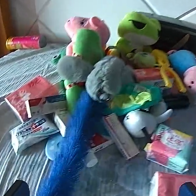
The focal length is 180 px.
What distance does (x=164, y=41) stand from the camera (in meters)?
0.550

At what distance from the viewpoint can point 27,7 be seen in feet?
2.499

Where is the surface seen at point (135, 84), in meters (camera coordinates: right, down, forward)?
(0.081, -0.032, 0.387)

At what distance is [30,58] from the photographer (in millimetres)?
708

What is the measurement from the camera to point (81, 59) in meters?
0.381

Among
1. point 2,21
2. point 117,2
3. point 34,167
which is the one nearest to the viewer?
point 34,167

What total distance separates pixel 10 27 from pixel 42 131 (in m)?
0.683

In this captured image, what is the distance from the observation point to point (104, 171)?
12.51 inches

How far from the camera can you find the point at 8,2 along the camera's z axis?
0.725 m

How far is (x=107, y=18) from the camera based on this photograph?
707 millimetres

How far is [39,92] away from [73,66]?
0.112 metres

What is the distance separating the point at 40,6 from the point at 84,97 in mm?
621

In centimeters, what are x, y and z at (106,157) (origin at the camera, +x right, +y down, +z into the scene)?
(1.6, 11.8, 34.1)

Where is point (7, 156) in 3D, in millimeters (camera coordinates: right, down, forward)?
(-199, 120, 340)

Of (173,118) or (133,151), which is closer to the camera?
(133,151)

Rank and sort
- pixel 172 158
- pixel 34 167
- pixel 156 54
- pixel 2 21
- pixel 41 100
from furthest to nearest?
pixel 2 21, pixel 156 54, pixel 41 100, pixel 34 167, pixel 172 158

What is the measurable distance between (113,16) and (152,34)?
275 millimetres

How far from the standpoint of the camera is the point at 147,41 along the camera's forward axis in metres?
0.494

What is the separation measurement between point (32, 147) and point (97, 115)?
159 mm

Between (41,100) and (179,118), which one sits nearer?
(41,100)

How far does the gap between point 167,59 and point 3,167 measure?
1.628ft

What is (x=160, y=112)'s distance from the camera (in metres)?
0.377

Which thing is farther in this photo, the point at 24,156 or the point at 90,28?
the point at 90,28
